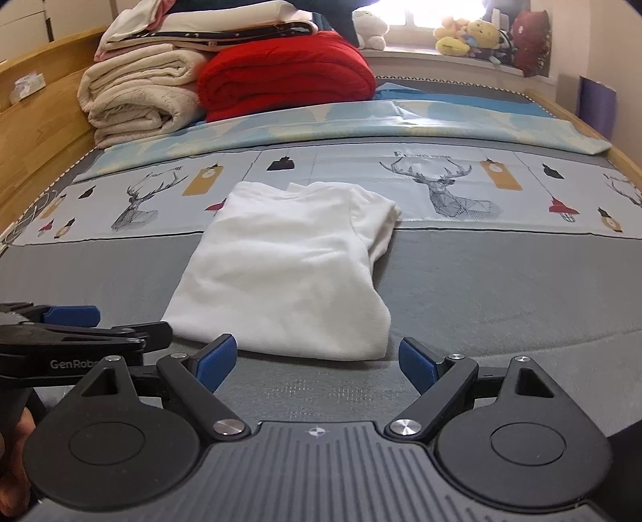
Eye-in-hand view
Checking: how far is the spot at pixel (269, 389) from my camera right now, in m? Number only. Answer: 0.260
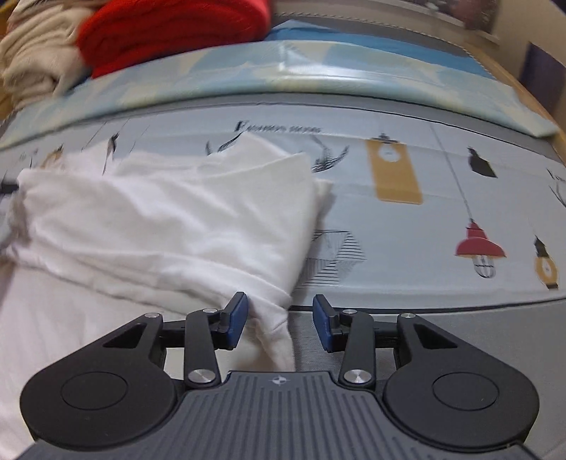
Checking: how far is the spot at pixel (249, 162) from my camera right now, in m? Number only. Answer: 0.298
